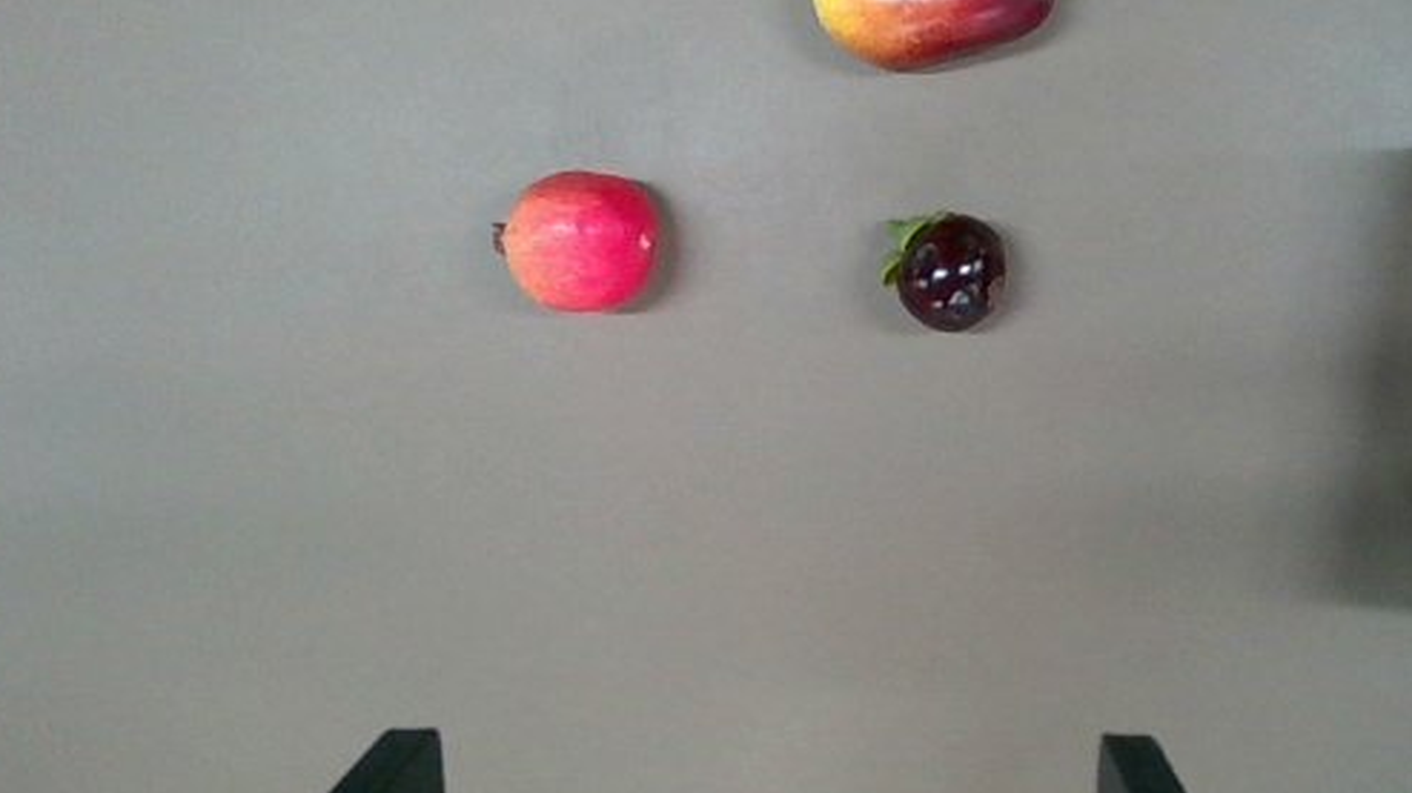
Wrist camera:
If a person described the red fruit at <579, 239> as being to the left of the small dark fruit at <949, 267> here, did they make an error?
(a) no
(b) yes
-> a
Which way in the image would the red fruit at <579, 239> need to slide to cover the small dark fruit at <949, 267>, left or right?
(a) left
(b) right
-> b
